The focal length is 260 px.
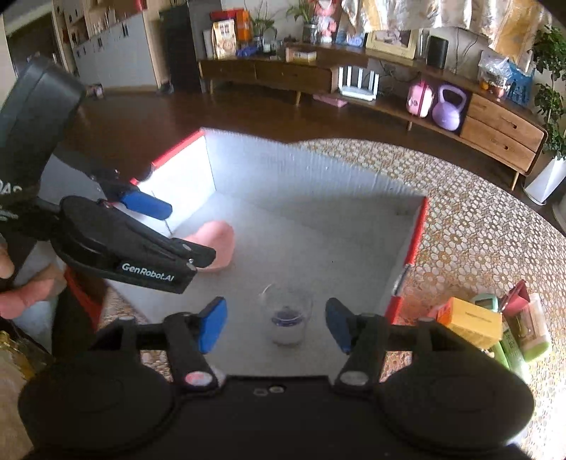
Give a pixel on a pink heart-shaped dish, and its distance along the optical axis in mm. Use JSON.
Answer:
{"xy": [219, 241], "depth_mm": 302}

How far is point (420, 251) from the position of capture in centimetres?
31.1

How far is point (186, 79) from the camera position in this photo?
2010mm

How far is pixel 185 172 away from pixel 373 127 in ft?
5.16

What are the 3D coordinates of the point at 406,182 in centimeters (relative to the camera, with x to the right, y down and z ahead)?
(21.6, -10.0, 39.8)

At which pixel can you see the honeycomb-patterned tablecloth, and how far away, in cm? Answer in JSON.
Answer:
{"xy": [477, 230], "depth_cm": 32.8}

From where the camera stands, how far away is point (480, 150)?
1.14 metres

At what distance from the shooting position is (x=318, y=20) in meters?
1.31

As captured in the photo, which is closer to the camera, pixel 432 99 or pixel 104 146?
pixel 432 99

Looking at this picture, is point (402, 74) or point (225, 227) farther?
point (402, 74)

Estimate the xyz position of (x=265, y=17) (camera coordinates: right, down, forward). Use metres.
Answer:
(-0.096, -1.785, 1.539)

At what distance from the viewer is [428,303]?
10.38 inches

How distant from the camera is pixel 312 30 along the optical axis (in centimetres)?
130.9

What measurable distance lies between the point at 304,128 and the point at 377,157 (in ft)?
4.04

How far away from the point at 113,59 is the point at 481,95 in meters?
3.81

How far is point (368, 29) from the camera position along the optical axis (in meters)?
1.19

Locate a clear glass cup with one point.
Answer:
(286, 318)

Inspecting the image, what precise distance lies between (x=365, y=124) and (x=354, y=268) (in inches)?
62.29

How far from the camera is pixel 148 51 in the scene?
6.371 ft

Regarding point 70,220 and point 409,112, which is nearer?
point 70,220
